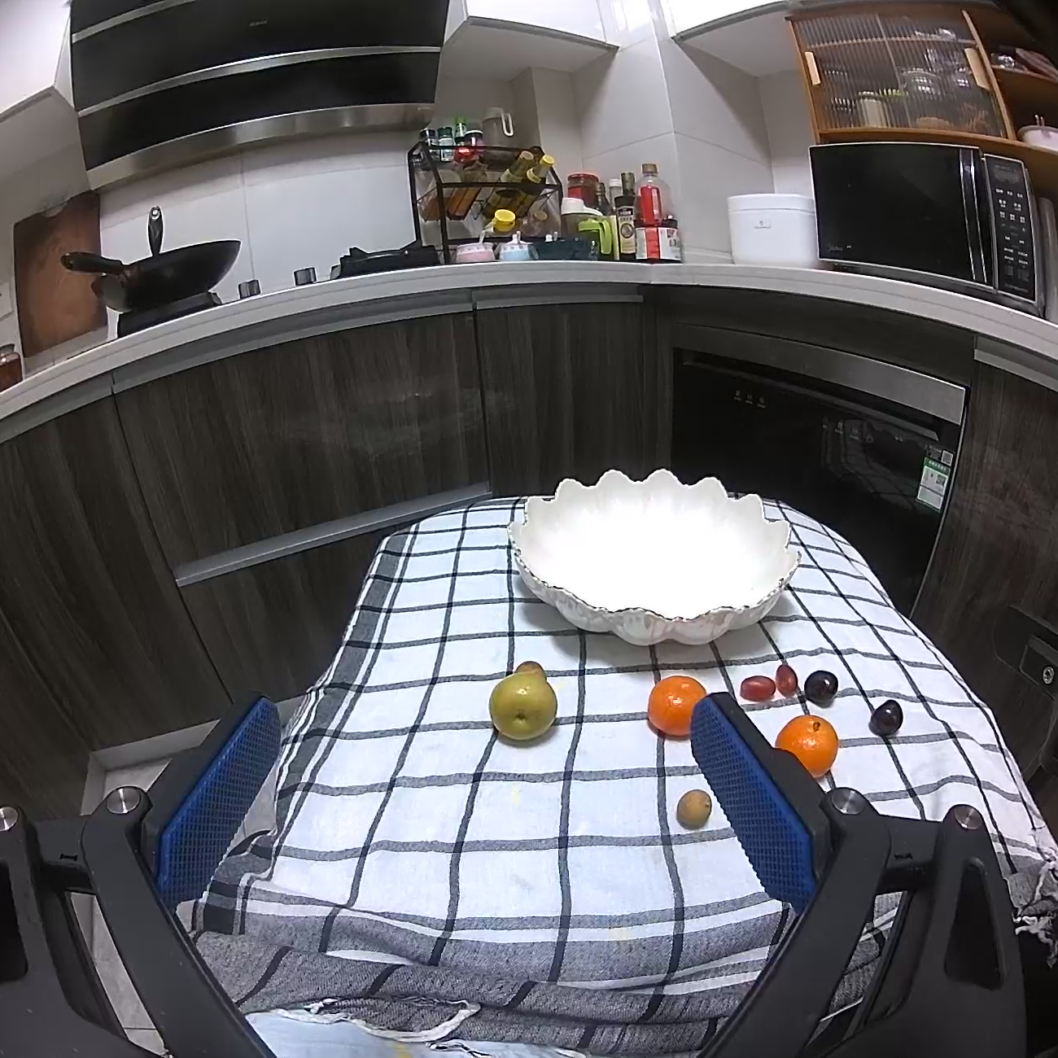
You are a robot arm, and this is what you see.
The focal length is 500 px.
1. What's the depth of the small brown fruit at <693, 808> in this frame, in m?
I'd say 0.253 metres.
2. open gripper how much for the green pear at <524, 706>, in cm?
4.7 centimetres, roughly.
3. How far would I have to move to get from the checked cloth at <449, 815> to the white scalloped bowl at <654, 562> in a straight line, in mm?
353 millimetres or so.
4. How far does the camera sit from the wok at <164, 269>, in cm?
64.3 centimetres, roughly.
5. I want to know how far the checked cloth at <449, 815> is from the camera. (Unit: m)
About 0.289 metres from the camera.
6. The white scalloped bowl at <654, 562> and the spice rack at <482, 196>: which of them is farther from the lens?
The spice rack is the farther one.
